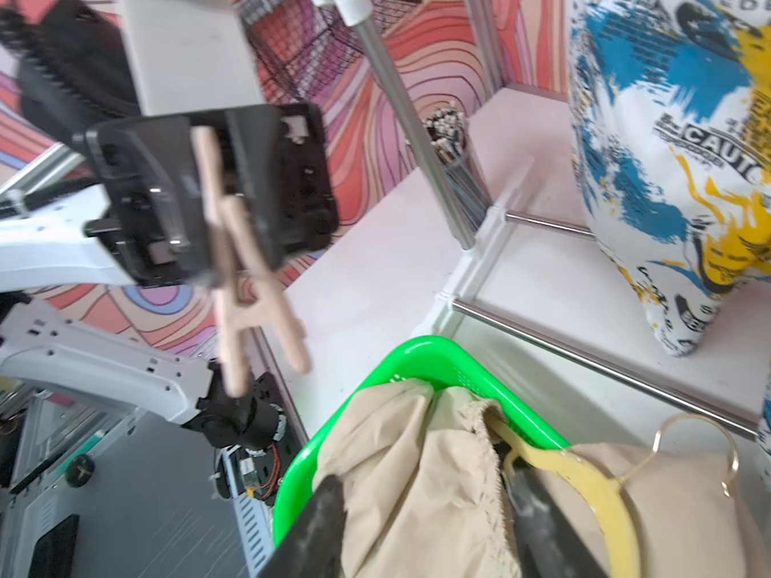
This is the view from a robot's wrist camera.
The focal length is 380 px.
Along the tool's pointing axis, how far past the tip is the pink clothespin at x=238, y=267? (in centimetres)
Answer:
4.8
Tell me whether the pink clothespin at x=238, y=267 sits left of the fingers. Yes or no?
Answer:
yes
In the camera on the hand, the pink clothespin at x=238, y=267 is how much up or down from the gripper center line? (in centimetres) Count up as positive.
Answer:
+3.5
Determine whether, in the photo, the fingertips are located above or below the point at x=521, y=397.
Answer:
below
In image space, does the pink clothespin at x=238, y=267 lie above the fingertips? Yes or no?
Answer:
yes
